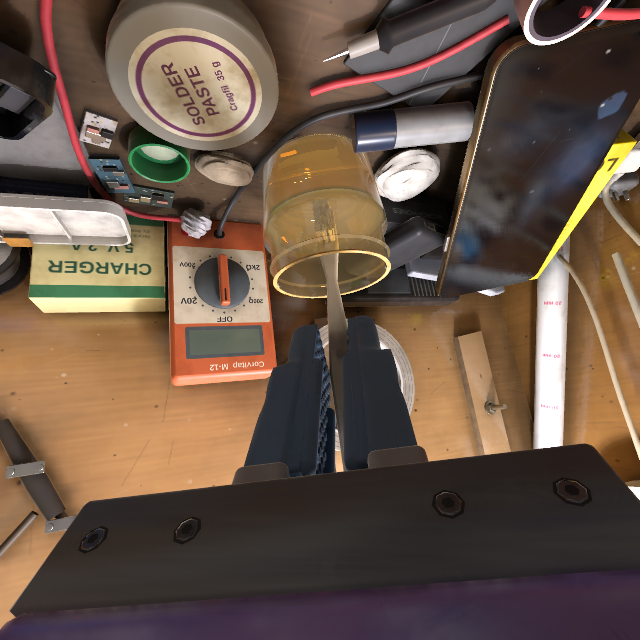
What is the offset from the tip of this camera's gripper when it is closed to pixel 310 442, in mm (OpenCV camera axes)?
(-10, 18, -65)

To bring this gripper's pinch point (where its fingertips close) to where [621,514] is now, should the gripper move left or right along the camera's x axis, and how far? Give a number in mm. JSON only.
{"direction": "right", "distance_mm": 33}

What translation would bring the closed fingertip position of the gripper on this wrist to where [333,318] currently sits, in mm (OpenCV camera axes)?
(-2, -13, 11)

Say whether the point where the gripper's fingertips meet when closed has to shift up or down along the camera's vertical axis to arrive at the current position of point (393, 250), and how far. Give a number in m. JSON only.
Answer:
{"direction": "up", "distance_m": 0.058}

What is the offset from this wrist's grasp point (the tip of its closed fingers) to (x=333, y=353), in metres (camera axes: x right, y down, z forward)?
(-0.002, 0.002, 0.005)

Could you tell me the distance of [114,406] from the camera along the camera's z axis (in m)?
0.22

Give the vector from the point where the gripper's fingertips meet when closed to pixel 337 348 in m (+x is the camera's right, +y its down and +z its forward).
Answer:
(0.000, 0.000, 0.006)

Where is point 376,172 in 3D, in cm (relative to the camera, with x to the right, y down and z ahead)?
(3.3, -8.5, 20.7)

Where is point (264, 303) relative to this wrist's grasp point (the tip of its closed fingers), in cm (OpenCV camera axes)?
(-4.4, -2.3, 8.2)

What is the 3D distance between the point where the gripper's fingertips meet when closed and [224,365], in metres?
0.09

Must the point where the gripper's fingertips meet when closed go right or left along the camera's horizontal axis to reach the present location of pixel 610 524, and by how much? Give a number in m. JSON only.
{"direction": "right", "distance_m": 0.031}

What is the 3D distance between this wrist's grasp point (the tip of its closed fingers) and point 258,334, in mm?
88

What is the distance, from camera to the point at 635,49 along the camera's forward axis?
0.14 m

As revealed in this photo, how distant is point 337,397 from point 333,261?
2.59 inches

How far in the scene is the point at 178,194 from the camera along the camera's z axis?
0.21 meters

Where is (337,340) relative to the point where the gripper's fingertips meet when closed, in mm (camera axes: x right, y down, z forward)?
(0, -3, 7)

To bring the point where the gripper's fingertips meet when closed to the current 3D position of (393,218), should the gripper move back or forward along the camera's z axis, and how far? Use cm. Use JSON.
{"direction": "forward", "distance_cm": 7.5}

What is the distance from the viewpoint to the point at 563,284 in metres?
0.28
